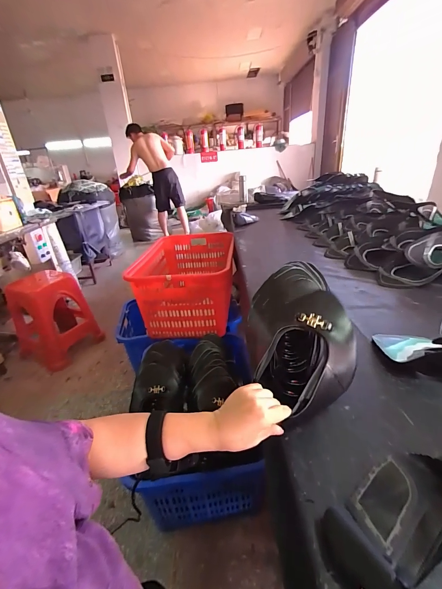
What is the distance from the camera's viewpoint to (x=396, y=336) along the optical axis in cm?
60.1

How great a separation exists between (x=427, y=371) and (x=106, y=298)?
231.0 cm

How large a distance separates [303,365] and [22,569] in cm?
40.4

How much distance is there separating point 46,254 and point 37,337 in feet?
2.503

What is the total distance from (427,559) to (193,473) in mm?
580

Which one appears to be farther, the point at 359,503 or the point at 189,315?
the point at 189,315

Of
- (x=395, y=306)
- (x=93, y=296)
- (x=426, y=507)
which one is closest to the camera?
(x=426, y=507)

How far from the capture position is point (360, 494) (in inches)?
13.09

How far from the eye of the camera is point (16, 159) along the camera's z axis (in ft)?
7.258

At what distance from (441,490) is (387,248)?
799mm

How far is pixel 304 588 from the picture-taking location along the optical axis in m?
0.748

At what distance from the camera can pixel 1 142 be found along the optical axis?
6.994ft

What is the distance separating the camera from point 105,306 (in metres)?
2.288

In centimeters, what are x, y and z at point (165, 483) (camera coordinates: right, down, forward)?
(-14.5, 49.7, 72.5)

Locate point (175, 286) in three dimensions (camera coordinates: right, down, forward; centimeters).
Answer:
(-18.9, -3.3, 114.4)

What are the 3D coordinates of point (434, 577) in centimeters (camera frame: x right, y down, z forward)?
(21.3, 28.2, 27.5)

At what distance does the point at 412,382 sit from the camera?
19.28 inches

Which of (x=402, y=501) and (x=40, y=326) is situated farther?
(x=40, y=326)

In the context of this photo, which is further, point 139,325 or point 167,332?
point 139,325

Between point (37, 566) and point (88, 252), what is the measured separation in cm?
273.9

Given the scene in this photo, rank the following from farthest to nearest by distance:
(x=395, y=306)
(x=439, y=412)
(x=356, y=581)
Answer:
(x=395, y=306), (x=439, y=412), (x=356, y=581)

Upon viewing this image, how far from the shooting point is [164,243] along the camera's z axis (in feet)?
5.373

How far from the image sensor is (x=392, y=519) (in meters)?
0.311
